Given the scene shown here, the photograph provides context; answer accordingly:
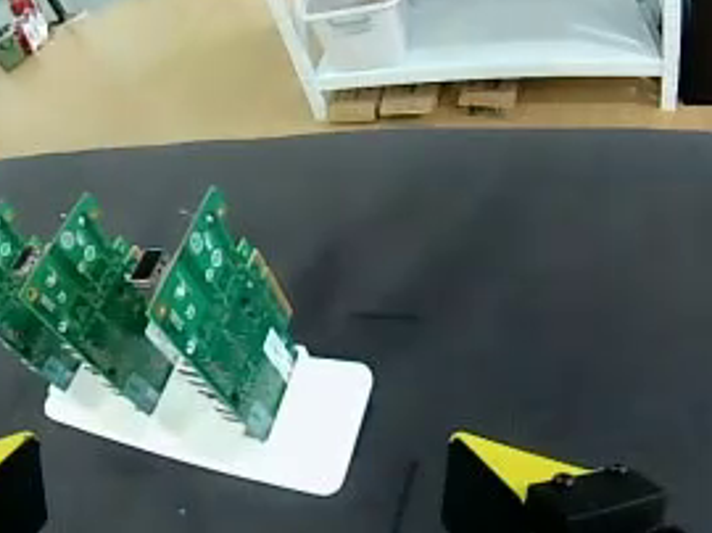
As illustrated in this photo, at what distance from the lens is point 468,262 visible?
0.349 m

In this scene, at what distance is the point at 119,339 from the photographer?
0.886 ft

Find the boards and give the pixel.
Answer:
[127,291]

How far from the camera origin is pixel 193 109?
2.057 meters

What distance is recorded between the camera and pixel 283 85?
6.521ft

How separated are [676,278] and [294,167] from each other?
0.307 m

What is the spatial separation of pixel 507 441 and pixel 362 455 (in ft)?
0.250

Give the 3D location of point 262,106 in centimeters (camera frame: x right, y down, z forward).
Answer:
(-32.8, -57.6, 193.0)

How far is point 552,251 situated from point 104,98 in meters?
2.548

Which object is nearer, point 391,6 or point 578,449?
point 578,449

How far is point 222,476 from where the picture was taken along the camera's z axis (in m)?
0.293

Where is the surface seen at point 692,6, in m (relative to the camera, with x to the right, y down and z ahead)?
(0.935, -0.667, 1.176)

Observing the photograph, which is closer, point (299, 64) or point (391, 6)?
point (391, 6)

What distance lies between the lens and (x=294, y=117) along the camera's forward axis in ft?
6.019

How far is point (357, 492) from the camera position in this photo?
271mm

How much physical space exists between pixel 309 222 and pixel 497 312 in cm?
15.8

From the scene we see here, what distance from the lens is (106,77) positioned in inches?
100.32
